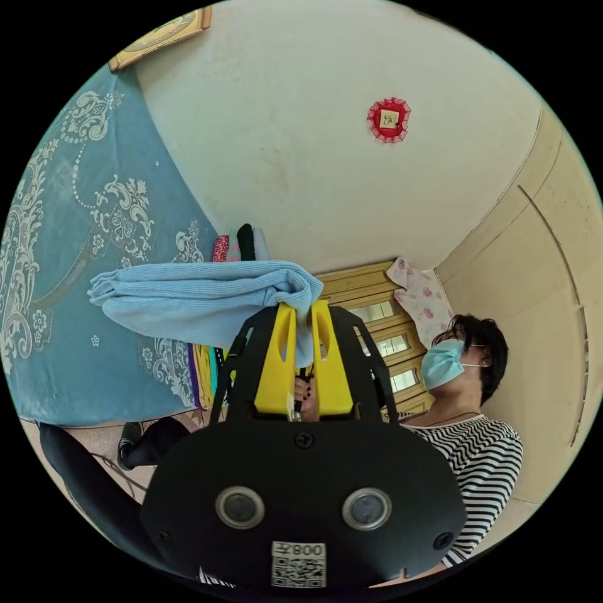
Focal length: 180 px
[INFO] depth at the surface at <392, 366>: 167.6cm
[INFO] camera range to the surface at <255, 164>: 75.5cm
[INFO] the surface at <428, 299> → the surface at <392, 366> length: 91.1cm
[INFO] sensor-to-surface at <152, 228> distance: 48.2cm
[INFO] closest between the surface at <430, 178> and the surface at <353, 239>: The surface at <430, 178>
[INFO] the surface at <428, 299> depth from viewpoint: 179.5cm
